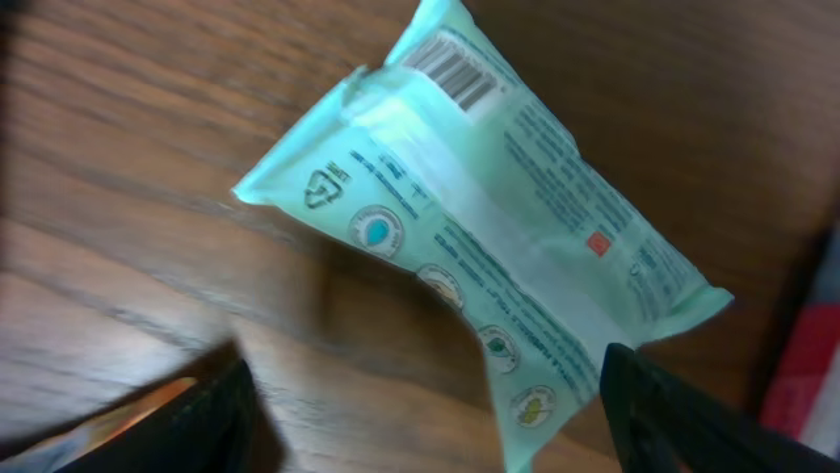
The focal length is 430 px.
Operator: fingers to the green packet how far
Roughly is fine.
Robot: About 52 millimeters.
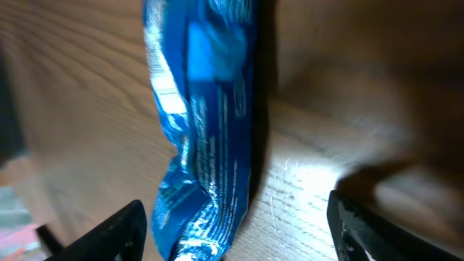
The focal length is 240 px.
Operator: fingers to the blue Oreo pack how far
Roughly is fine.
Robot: About 70 millimeters.
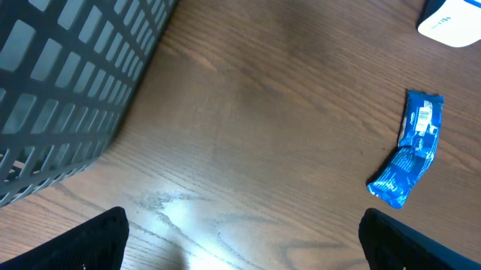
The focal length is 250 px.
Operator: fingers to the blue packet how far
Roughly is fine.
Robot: About 374 millimeters.
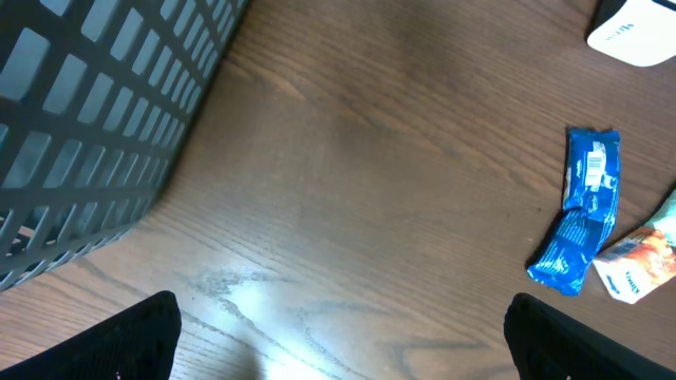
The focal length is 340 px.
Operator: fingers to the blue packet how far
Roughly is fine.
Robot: About 385 millimeters.
